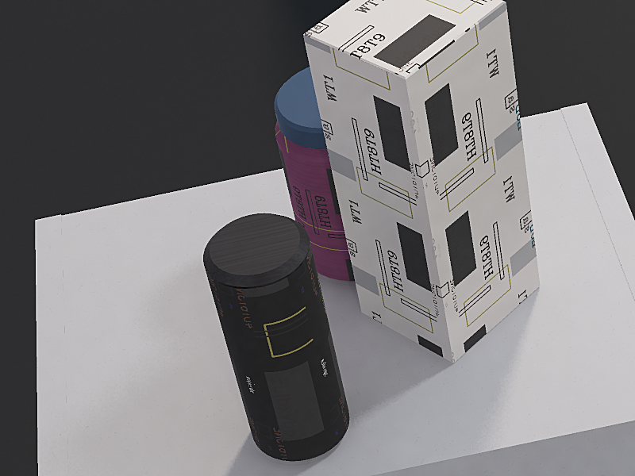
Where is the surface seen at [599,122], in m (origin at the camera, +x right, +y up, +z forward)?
(0.523, 0.214, 3.369)

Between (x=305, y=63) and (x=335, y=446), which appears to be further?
(x=305, y=63)

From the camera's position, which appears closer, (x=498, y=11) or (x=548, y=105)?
(x=498, y=11)

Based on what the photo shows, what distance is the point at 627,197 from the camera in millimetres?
3200

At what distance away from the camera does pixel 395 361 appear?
99.9 cm

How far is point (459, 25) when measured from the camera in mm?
887

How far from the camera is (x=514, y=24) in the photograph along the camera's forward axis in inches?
143.57

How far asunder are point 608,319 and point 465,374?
8.5cm

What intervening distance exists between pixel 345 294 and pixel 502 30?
0.690ft

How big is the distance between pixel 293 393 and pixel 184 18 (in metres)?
3.006

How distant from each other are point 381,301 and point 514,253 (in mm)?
78

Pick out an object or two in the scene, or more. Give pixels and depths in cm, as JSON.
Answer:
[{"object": "can", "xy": [278, 335], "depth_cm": 89.1}]

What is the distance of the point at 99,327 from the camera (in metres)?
1.060

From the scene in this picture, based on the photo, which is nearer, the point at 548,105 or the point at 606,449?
the point at 606,449

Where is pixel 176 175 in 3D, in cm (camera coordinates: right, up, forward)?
(-26.8, 11.9, 346.3)

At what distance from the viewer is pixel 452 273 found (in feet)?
3.134

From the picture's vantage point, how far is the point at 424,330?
99.1 centimetres

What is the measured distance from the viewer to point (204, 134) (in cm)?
354.6
